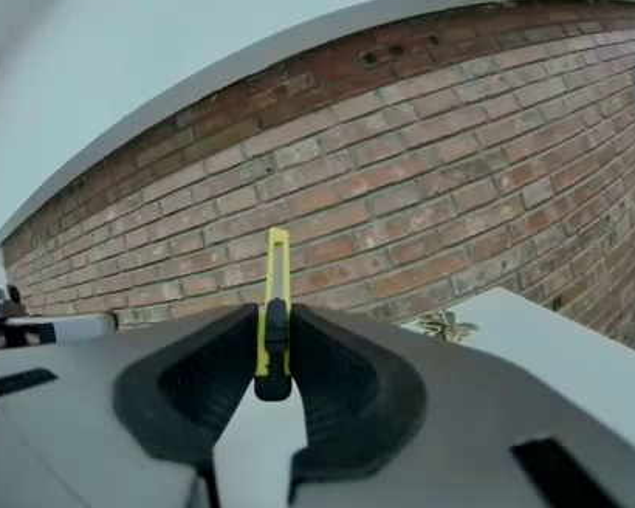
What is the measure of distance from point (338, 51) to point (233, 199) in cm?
46.8

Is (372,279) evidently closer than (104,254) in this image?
Yes

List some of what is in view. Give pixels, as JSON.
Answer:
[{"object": "knife", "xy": [274, 295]}]

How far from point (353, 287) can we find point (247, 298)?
25.6 centimetres

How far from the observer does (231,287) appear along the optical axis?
1.876ft

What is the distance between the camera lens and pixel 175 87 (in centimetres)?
37.4

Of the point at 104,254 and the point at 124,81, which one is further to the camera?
the point at 104,254

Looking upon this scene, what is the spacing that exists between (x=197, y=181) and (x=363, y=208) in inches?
16.79

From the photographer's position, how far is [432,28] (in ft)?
1.354

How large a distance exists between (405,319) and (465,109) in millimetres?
509

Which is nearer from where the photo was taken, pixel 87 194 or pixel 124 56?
pixel 124 56

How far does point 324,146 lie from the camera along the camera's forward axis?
49.7 cm

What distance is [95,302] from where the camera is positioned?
0.643 m

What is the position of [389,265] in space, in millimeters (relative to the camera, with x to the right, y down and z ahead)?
(159, 28, 525)

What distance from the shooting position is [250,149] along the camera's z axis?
20.19 inches

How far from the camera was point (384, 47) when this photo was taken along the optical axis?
437mm

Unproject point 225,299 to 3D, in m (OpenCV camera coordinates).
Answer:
(-0.230, 0.124, 0.577)

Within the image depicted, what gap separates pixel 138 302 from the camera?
0.614m
